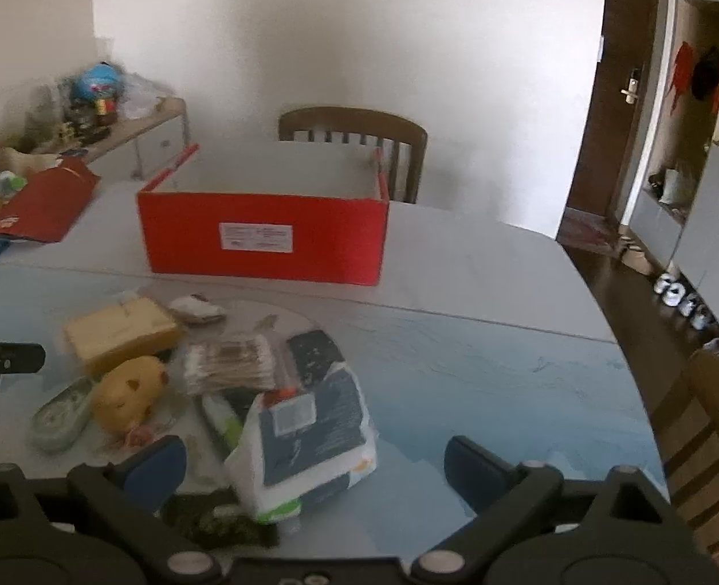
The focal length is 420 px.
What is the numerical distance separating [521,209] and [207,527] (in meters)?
1.356

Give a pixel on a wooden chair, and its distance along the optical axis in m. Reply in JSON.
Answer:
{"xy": [356, 127], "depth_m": 1.222}

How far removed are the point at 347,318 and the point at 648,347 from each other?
1.940 m

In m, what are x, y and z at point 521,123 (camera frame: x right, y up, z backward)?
(0.504, 0.528, -1.178)

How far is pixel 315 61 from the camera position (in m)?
1.145

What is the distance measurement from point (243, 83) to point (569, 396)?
1.251 m

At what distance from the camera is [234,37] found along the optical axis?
1.109 m

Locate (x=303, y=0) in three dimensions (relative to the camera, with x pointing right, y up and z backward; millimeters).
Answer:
(-136, 863, -1033)

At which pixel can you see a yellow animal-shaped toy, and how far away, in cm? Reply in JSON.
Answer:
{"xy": [129, 399], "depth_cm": 27.5}

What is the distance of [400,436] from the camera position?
0.323 m

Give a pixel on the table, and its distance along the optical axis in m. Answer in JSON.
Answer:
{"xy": [470, 350], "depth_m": 0.414}

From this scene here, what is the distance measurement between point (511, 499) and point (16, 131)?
4.032 ft

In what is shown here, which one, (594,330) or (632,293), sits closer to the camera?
(594,330)

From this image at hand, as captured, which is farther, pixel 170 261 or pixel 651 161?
pixel 651 161

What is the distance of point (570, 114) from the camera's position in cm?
113.0

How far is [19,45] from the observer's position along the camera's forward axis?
753mm

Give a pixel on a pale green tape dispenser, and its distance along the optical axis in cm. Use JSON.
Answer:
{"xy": [58, 416], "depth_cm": 27.7}

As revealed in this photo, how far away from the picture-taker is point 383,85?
1.169 meters

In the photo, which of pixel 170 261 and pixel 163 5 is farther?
pixel 163 5

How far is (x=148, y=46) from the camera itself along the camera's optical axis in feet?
3.670

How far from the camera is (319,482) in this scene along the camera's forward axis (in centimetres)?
24.8

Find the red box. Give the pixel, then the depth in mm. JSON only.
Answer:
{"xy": [264, 236], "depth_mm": 450}
